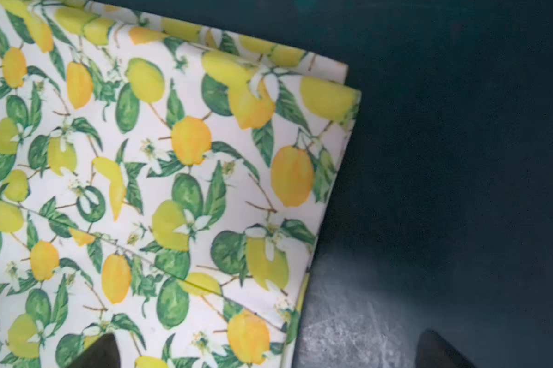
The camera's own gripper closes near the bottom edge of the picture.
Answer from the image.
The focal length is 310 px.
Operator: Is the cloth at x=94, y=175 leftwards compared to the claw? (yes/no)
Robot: Yes
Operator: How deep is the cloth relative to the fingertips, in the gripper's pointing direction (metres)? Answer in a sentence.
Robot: Measured along the approach axis, the fingertips are short of the cloth by 0.084 m.
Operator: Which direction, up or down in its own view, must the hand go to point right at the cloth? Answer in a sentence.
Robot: For the fingers to point right at the cloth, the wrist-cam view says move up.
